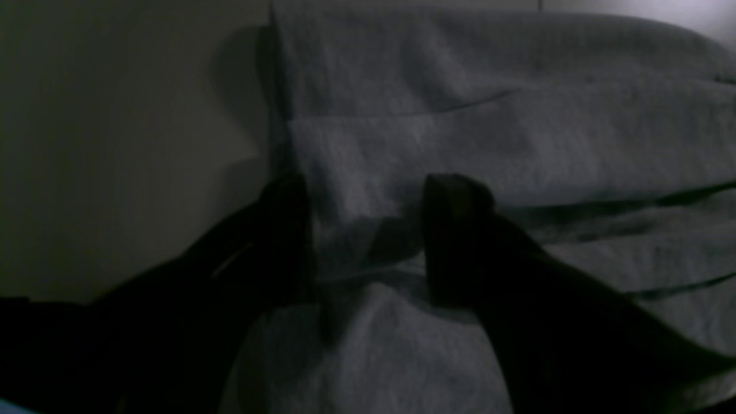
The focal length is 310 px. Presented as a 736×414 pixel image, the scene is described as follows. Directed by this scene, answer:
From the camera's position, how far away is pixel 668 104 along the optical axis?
155mm

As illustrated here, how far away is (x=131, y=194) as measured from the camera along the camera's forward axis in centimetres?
13.4

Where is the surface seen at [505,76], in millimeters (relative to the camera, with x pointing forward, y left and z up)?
(153, -64, 66)

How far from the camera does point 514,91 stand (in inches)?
5.87

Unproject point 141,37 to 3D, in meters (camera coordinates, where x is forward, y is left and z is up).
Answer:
(0.136, 0.103, 0.076)

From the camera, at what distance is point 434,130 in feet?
0.461

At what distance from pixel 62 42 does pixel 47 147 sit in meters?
0.046

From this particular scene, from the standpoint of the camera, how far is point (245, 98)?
14.3cm

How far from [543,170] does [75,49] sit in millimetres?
208

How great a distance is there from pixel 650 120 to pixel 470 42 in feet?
0.322

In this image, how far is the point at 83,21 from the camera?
0.433ft

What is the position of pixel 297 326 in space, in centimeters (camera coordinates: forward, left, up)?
(12.6, 3.1, -4.7)

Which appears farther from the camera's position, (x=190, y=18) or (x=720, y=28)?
(x=720, y=28)

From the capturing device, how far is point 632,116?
0.499 ft

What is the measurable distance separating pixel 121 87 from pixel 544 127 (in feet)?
0.617

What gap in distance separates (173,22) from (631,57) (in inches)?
8.87

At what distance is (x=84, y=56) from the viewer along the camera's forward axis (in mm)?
132

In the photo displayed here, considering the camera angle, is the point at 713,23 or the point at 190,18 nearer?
the point at 190,18

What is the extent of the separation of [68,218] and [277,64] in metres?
0.111

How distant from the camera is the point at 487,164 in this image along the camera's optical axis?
5.29 inches
